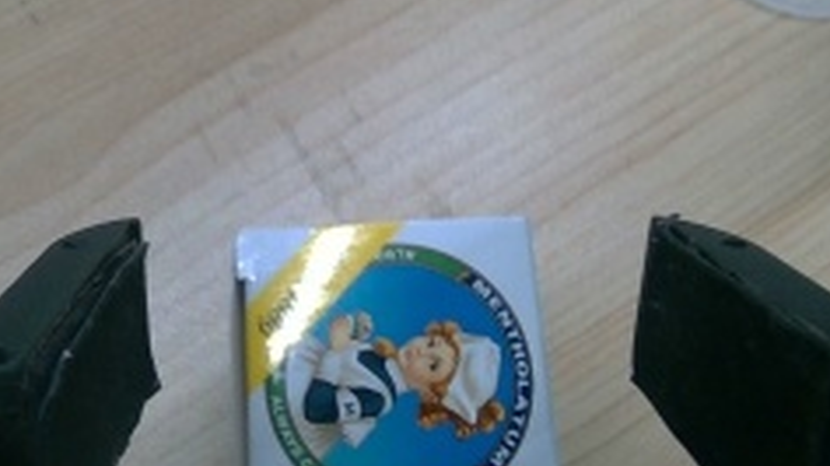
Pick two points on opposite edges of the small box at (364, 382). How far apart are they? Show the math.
Physical size ≈ 4.1 cm
Endpoints: (247, 388), (548, 375)
Apparent size = √((548 − 247)² + (388 − 375)²) = 301 px
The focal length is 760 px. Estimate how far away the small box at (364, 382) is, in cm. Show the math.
Depth = focal length × physical size / apparent size = 760 × 4.1 / 301 = 10.4 cm
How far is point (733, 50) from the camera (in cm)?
18.2
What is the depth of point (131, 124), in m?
0.182
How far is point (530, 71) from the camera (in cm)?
18.3
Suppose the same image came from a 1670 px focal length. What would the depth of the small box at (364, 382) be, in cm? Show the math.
Depth = focal length × physical size / apparent size = 1670 × 4.1 / 301 = 22.7 cm
